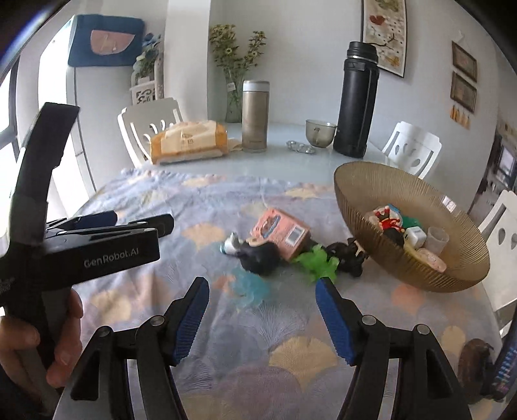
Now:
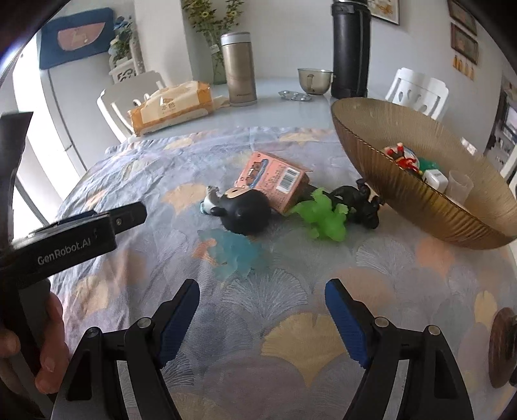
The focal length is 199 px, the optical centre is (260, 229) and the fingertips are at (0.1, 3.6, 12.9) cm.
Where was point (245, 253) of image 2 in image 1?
[258, 289]
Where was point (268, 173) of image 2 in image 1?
[279, 228]
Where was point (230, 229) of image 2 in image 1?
[248, 269]
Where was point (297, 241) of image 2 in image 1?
[298, 283]
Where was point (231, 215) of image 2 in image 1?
[251, 259]
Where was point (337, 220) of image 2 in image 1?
[330, 269]
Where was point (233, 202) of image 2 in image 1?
[253, 249]
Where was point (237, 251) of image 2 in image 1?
[254, 287]
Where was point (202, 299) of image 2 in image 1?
[221, 320]
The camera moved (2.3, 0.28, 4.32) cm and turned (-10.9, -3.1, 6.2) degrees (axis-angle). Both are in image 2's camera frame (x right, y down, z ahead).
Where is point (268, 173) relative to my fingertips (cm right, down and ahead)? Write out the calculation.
In image 1: (279, 228)
Lens distortion: small
Without the rotation = (279, 228) rotated by (10.9, 3.1, -6.2) degrees = (288, 187)
Parallax in x = 288 - 268 = 20 px
Pixels from centre = 288 - 260 = 28 px
Depth = (focal length * move right - pixels from centre * move ahead) / parallax = (199 * 2.3 - 28 * 4.32) / 20 = (457.7 - 120.96) / 20 = 336.74 / 20 = 16.8 cm
Right of the camera = (x - centre x) * depth / focal length = (268 - 260) * 16.8 / 199 = 0.7 cm
Down from the camera = (y - centre y) * depth / focal length = (173 - 229) * 16.8 / 199 = -4.7 cm
From the fingertips = (right, down, depth) - fingertips = (0.7, -4.7, 16.8) - (0.1, 3.6, 12.9) = (0.6, -8.3, 3.9) cm
Between the fingers? no
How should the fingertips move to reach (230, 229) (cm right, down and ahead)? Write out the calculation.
In image 1: (248, 269)
Lens distortion: small
Without the rotation = (248, 269) rotated by (10.9, 3.1, -6.2) degrees = (261, 231)
Parallax in x = 261 - 230 = 31 px
Pixels from centre = 261 - 260 = 1 px
Depth = (focal length * move right - pixels from centre * move ahead) / parallax = (199 * 2.3 - 1 * 4.32) / 31 = (457.7 - 4.32) / 31 = 453.38 / 31 = 14.6 cm
Right of the camera = (x - centre x) * depth / focal length = (230 - 260) * 14.6 / 199 = -2.2 cm
Down from the camera = (y - centre y) * depth / focal length = (229 - 229) * 14.6 / 199 = 0.0 cm
From the fingertips = (right, down, depth) - fingertips = (-2.2, 0.0, 14.6) - (0.1, 3.6, 12.9) = (-2.3, -3.6, 1.7) cm
Between the fingers? no
